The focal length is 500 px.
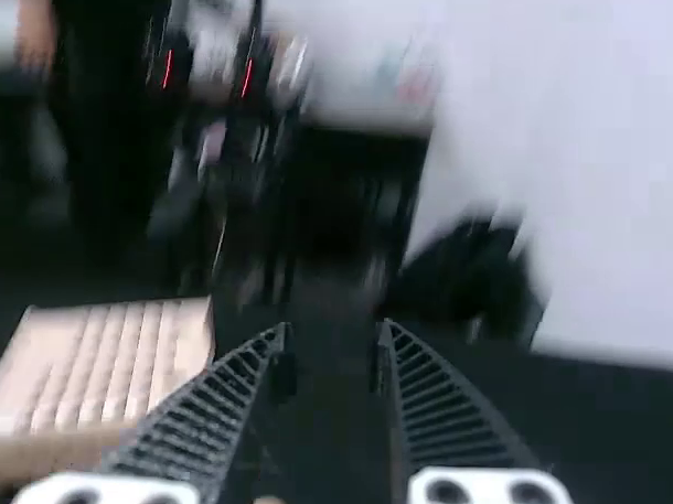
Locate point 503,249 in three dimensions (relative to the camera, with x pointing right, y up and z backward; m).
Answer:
(0.411, 0.006, -1.245)

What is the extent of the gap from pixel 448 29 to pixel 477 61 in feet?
0.474

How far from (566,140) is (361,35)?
758mm

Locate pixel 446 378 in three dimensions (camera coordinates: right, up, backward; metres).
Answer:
(0.023, -0.027, -0.107)

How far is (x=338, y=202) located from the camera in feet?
4.962

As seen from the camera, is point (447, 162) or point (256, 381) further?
point (447, 162)

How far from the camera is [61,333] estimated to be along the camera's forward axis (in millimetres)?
456

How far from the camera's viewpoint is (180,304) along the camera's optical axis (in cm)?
52.0

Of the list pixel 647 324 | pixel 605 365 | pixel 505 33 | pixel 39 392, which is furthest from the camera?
pixel 505 33

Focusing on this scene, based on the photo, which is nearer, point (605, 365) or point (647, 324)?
point (605, 365)

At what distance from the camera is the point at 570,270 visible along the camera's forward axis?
3.930 feet

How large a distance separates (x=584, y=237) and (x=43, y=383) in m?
1.121

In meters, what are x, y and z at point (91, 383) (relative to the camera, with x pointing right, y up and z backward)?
(-0.203, -0.109, -0.413)

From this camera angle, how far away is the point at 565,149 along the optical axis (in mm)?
1200

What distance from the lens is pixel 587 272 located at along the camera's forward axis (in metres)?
1.163

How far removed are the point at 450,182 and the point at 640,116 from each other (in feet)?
1.767

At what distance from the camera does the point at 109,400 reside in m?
0.402

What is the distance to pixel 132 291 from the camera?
1.849 feet

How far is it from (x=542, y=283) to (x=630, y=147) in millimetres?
373

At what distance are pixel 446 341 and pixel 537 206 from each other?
2.815 ft

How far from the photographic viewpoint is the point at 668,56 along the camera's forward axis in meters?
1.002

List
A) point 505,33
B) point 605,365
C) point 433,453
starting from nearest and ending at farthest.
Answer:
point 433,453
point 605,365
point 505,33

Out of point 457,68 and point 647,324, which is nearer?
point 647,324
